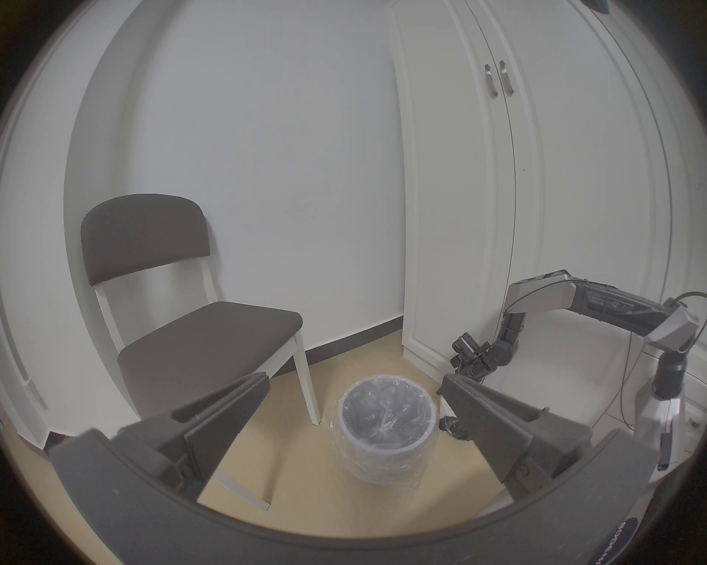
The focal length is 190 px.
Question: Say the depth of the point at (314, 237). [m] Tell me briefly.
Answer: It's roughly 0.759 meters from the lens.

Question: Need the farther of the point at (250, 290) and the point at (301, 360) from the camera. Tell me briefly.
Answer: The point at (250, 290) lies farther out.

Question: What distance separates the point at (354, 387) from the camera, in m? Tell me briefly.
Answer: Its depth is about 0.464 meters.

